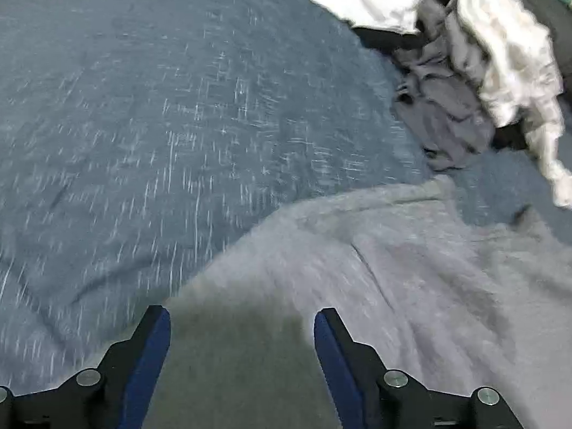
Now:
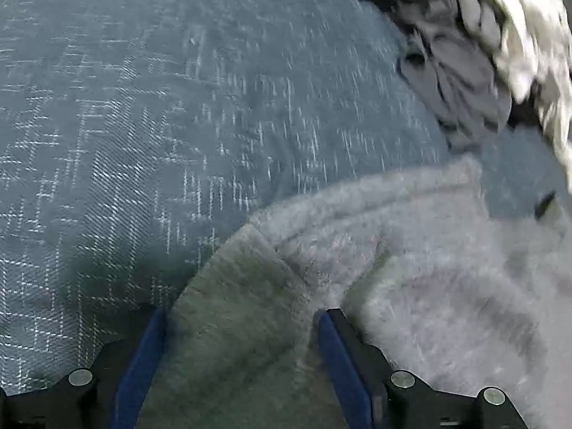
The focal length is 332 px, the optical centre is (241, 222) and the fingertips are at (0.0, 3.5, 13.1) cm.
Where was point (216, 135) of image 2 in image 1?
[259, 160]
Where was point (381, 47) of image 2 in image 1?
[380, 89]
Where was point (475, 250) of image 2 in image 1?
[448, 247]
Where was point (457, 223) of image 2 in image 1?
[431, 225]
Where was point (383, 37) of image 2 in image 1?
[381, 81]
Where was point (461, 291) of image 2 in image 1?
[437, 283]
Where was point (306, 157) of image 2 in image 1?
[318, 177]
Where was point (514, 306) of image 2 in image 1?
[480, 293]
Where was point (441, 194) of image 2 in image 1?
[417, 203]
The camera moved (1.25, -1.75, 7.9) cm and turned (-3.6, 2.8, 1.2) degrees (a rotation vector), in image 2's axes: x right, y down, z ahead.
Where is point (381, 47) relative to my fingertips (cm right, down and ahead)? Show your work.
Same point in image 1: (380, 89)
Lens distortion: too large to triangulate
Estimated depth ≈ 23.8 cm
Right of the camera ≈ 12.1 cm
Down from the camera ≈ -15.1 cm
From the fingertips = (right, down, depth) - fingertips = (12.1, -15.1, 23.8) - (0.0, 3.5, 13.1) = (12.1, -18.6, 10.7) cm
Between the fingers? no
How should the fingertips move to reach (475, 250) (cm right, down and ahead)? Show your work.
Same point in image 1: (448, 247)
Lens distortion: too large to triangulate
Estimated depth ≈ 15.0 cm
Right of the camera ≈ 13.0 cm
Down from the camera ≈ 1.5 cm
From the fingertips = (right, down, depth) - fingertips = (13.0, 1.5, 15.0) - (0.0, 3.5, 13.1) = (13.0, -2.0, 1.9) cm
Between the fingers? no
